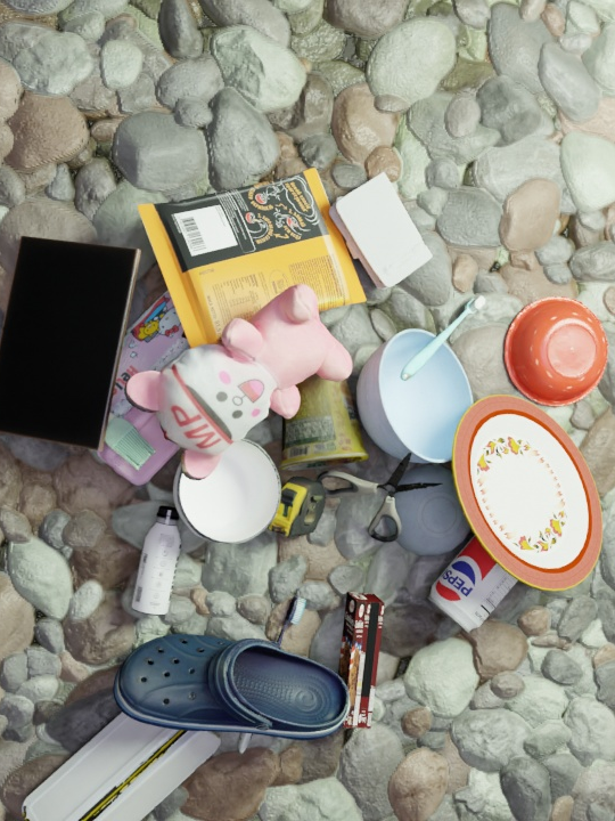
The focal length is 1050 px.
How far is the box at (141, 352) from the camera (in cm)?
113.3
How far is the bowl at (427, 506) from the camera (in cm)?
119.5
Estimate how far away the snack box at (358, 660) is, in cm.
117.9
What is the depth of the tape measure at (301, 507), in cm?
115.3
